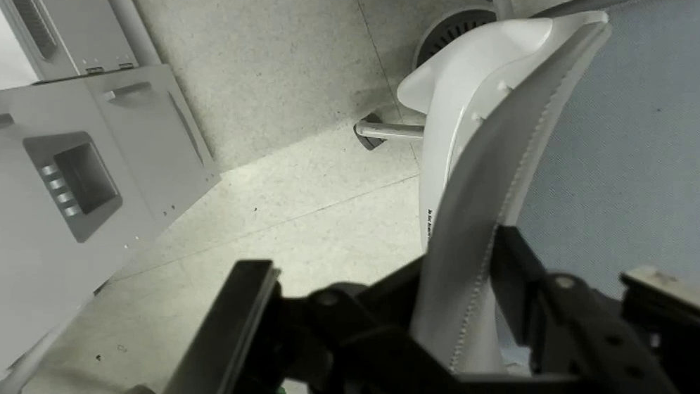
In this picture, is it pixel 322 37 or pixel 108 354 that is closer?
pixel 322 37

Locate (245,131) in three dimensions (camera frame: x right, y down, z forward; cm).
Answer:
(-22.7, -14.3, 114.1)

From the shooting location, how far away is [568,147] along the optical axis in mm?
542

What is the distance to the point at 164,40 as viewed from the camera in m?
1.101

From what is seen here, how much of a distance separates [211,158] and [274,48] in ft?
0.866

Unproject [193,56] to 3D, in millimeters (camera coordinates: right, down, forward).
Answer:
(-326, -293, 1105)

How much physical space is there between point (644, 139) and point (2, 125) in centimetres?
69.8

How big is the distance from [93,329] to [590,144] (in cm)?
125.9

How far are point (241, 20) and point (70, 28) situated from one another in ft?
1.182

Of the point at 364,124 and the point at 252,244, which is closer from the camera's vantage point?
the point at 364,124

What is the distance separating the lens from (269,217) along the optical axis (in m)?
1.195

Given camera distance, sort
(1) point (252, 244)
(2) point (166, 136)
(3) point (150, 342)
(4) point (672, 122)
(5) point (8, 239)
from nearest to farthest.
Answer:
1. (4) point (672, 122)
2. (5) point (8, 239)
3. (2) point (166, 136)
4. (1) point (252, 244)
5. (3) point (150, 342)

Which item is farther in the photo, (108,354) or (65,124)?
(108,354)

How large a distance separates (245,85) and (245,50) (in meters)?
0.071

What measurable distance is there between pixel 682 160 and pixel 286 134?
784 millimetres

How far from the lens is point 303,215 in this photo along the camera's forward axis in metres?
1.185

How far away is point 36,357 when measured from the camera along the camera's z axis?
1192 mm

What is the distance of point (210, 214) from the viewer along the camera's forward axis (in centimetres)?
120.7

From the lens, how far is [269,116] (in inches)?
44.33

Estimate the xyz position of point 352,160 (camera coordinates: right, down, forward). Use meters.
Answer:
(0.005, -0.079, 1.135)

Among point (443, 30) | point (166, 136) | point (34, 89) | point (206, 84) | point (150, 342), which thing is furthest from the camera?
point (150, 342)

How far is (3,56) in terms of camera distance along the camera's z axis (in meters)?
0.686

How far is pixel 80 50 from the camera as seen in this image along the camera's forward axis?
2.623 ft
